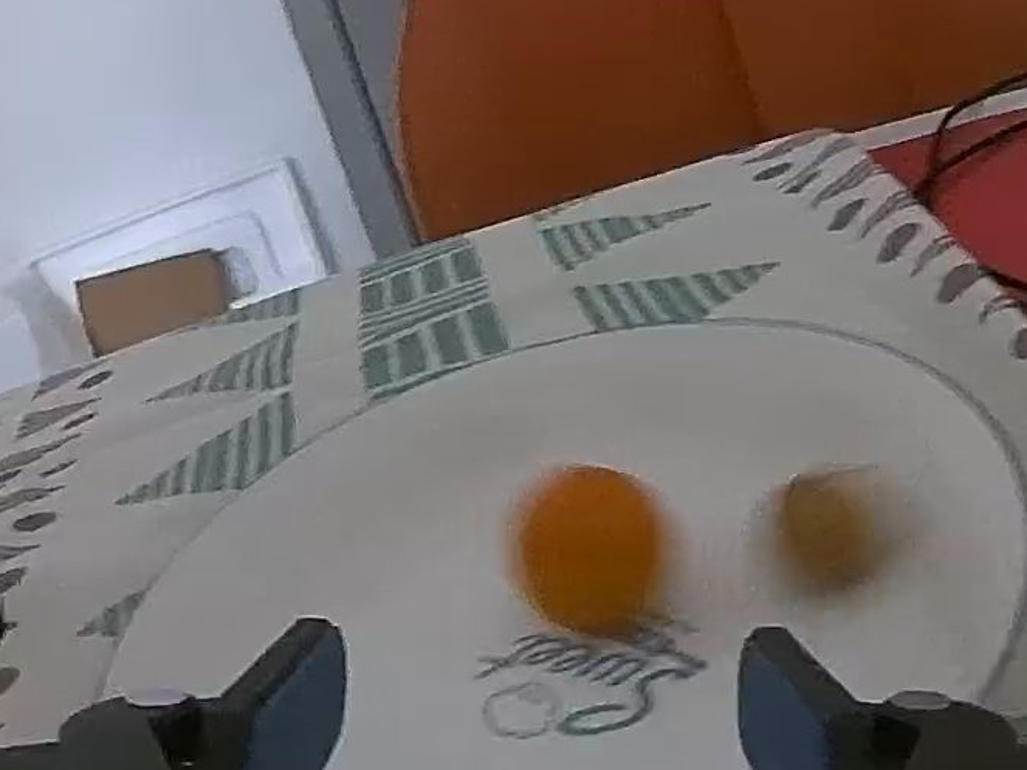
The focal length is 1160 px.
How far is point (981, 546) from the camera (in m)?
0.210
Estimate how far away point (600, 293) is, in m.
0.434
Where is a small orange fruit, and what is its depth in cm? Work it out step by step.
Pixel: (592, 532)
Opposite edges: (590, 465), (590, 634)
Span in the image = 634 - 465 = 169 px
Physical span ≈ 3.8 cm
Depth = focal length · physical span / span in the image = 1160 · 3.8 / 169 = 26.1 cm
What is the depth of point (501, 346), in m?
0.424
